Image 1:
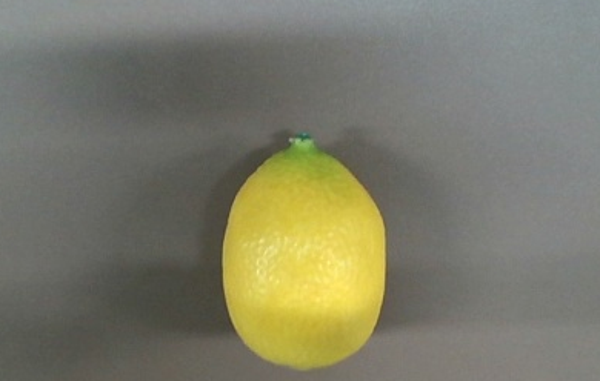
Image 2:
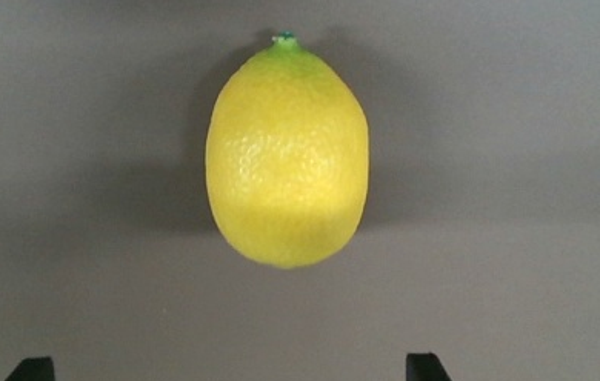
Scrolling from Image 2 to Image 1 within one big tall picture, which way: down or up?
up
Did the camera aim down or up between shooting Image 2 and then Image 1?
up
